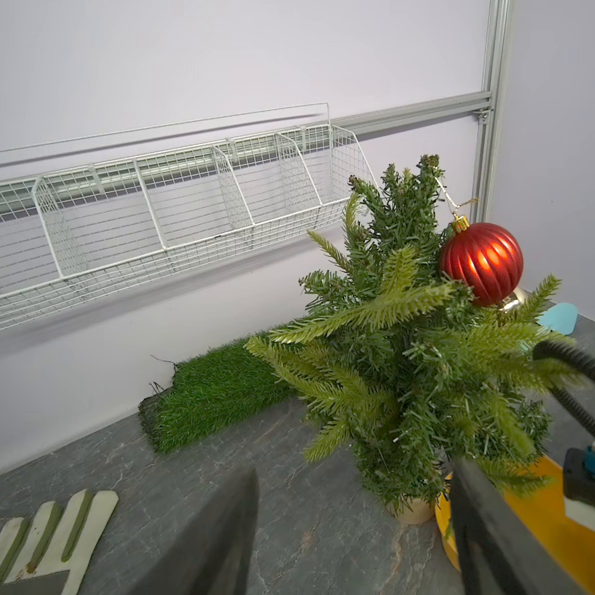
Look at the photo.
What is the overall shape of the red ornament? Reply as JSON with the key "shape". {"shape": "round"}
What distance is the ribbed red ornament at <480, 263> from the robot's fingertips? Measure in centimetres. about 17.1 centimetres
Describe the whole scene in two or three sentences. A small artificial Christmas tree with a shiny bauble on it stands on a dark grey, marble-patterned surface. Behind it are a strip of fake grass and a white wire rack mounted along a pale wall. Dark, blurry gripper fingers reach in from the bottom of the view.
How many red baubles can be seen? There is one red bauble.
